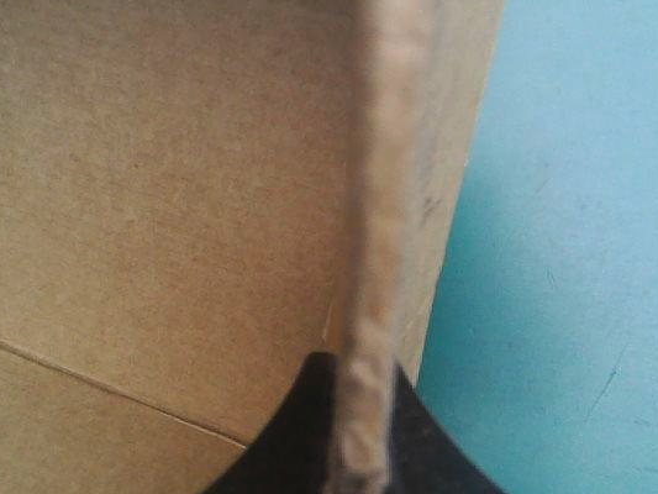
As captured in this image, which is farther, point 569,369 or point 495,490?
point 569,369

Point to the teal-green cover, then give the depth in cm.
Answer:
[593,279], 30.0 cm

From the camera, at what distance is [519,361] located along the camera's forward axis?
0.306 metres

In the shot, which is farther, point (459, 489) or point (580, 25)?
point (580, 25)

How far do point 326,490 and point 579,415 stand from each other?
25.6 centimetres

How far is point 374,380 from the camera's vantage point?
10.5 centimetres

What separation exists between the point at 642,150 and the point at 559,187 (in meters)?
0.042

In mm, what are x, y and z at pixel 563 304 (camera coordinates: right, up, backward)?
(117, -29, -302)

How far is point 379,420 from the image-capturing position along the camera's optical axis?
0.093m

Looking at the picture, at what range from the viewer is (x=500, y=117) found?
1.047 feet

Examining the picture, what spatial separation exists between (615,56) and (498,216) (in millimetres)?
100

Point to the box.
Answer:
[148,180]

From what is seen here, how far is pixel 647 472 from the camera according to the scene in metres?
0.286

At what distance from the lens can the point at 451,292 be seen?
0.318 metres

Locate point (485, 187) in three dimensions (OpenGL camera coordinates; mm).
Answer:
(82, 32, -318)

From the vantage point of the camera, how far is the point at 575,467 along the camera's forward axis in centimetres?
29.4

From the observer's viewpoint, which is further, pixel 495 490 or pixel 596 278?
pixel 596 278

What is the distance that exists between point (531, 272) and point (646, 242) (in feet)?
0.181

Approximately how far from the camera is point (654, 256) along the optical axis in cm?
29.3
